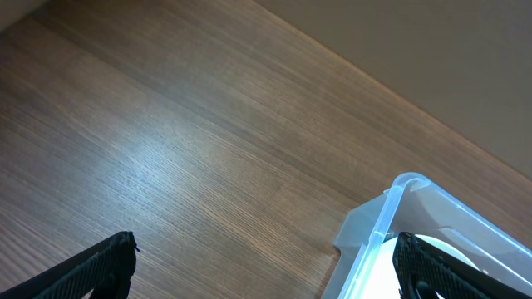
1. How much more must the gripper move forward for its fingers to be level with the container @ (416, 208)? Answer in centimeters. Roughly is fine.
Approx. 19 centimeters
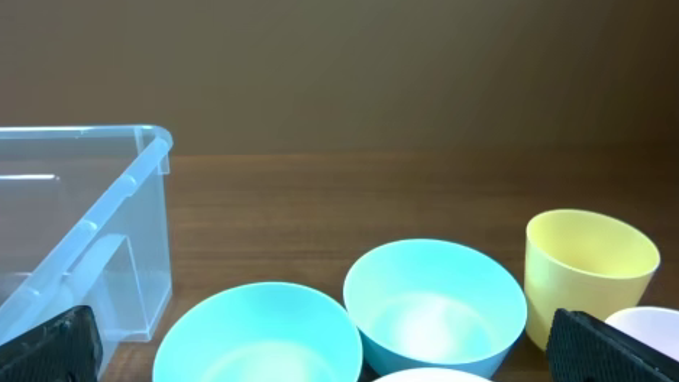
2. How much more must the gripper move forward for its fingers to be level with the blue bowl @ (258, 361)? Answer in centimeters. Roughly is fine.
Approx. 16 centimeters
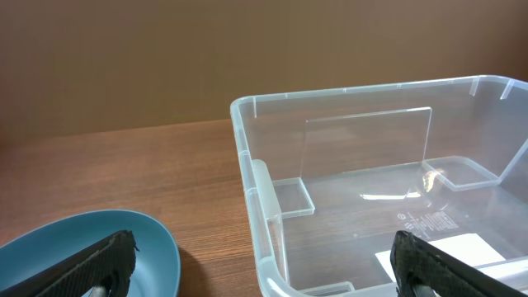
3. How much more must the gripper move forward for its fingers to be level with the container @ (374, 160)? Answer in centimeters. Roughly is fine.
Approx. 29 centimeters
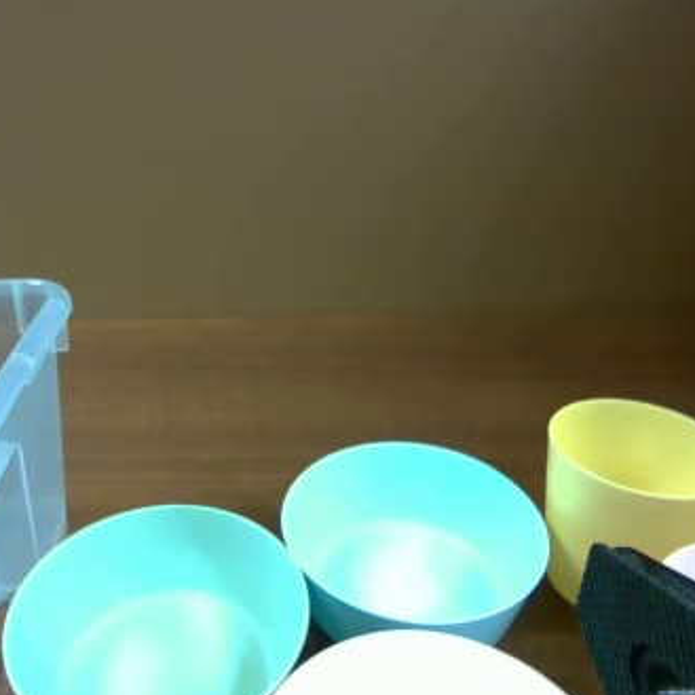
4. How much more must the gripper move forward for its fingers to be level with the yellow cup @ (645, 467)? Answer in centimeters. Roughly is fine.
Approx. 21 centimeters
